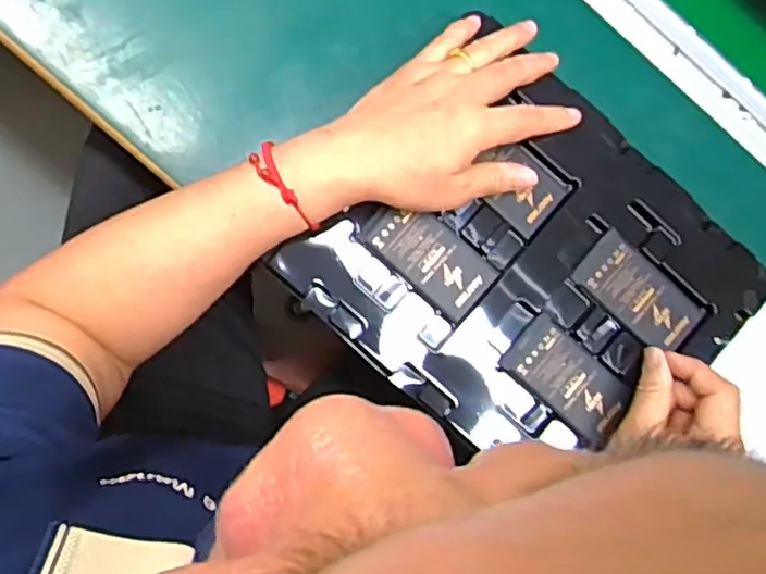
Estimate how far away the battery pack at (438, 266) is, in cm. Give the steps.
Edges: (383, 214), (478, 299)
Actual size ~ 8.2 cm
Apparent size = sqrt((478 - 383)**2 + (299 - 214)**2) = 127 px
Focal length ~ 690 px
Depth = focal length * actual size / apparent size = 690 * 8.2 / 127 = 44.6 cm
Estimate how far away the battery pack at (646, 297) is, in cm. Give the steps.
Edges: (589, 251), (687, 336)
Actual size ~ 8.6 cm
Apparent size = sqrt((687 - 589)**2 + (336 - 251)**2) = 130 px
Depth = focal length * actual size / apparent size = 690 * 8.6 / 130 = 45.6 cm
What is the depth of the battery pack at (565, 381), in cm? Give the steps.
Edges: (518, 338), (617, 425)
Actual size ~ 8.5 cm
Apparent size = sqrt((617 - 518)**2 + (425 - 338)**2) = 132 px
Depth = focal length * actual size / apparent size = 690 * 8.5 / 132 = 44.4 cm
